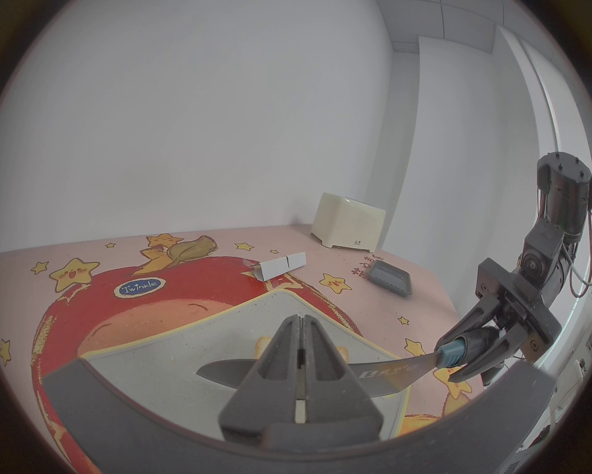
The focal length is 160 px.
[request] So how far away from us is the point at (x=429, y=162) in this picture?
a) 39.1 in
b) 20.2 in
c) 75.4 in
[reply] a
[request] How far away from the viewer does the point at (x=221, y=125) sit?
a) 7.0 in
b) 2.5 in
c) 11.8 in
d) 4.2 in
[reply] c
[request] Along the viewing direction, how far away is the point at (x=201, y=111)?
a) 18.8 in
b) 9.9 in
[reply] b
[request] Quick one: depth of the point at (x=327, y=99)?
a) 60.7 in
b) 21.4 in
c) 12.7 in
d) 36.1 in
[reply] b
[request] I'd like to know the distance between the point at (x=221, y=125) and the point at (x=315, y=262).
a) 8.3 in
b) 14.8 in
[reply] b
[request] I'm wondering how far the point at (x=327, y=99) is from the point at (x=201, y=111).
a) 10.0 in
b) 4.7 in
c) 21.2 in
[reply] c
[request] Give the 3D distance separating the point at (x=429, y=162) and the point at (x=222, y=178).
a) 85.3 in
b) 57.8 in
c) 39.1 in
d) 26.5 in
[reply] b
